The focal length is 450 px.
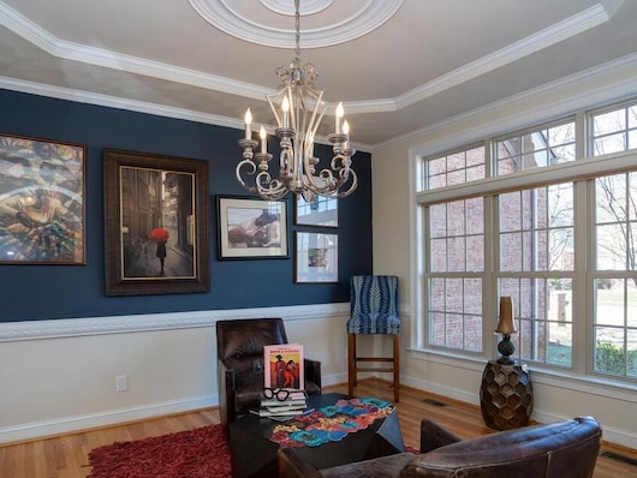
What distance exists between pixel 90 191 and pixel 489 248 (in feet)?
11.0

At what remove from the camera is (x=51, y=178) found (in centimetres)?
345

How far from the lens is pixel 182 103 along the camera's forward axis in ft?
12.7

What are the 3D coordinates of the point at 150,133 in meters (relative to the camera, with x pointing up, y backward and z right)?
(0.89, -3.89, -1.42)

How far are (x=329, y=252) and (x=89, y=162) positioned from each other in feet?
7.85

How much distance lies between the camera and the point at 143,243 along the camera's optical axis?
3768 mm

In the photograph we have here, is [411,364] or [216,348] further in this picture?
[411,364]

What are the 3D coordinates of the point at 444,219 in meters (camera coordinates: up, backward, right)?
(0.19, -4.48, 1.25)

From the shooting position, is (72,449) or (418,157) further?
(418,157)

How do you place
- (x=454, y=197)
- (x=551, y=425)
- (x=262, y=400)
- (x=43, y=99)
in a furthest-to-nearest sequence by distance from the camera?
(x=454, y=197), (x=43, y=99), (x=262, y=400), (x=551, y=425)

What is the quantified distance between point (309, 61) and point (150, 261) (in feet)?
6.68

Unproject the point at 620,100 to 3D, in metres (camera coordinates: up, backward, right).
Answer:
(0.96, -3.14, 2.09)

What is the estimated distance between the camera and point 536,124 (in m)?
3.66

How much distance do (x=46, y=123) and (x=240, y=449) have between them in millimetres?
2816

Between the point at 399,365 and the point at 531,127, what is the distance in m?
2.60

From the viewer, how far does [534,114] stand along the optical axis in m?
3.60

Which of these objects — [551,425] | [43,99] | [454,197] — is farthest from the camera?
[454,197]

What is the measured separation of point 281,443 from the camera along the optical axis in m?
2.11

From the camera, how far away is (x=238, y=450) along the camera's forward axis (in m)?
2.31

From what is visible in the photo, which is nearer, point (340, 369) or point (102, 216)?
point (102, 216)

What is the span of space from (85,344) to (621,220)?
13.4 ft

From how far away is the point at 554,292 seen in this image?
3.52m

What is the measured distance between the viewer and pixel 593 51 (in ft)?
9.61
